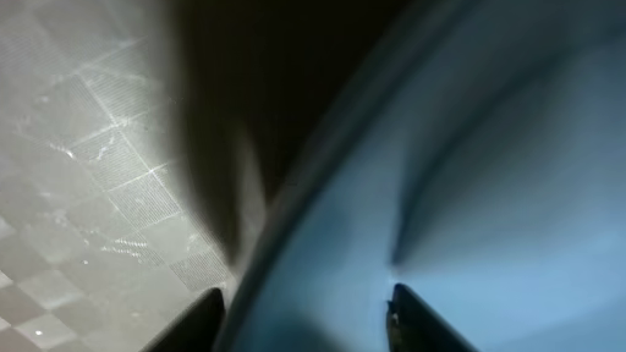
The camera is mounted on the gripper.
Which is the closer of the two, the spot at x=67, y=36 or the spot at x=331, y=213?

the spot at x=67, y=36

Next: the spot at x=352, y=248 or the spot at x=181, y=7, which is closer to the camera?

the spot at x=181, y=7

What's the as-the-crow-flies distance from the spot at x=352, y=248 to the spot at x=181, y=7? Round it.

about 0.07 metres

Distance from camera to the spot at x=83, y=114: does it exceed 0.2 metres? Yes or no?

no

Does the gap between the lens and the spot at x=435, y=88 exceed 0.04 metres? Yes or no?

yes

